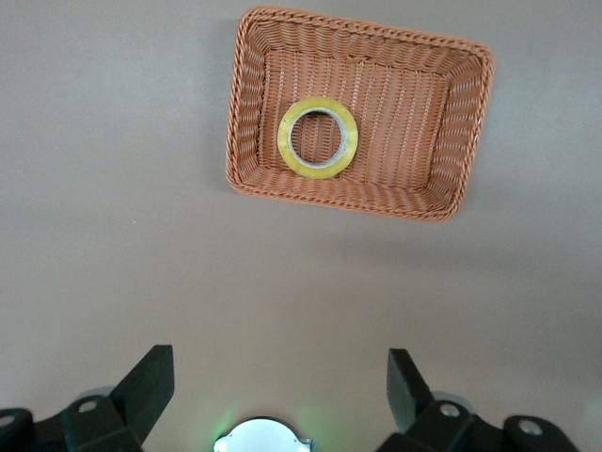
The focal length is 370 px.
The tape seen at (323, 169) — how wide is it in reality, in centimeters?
11.7
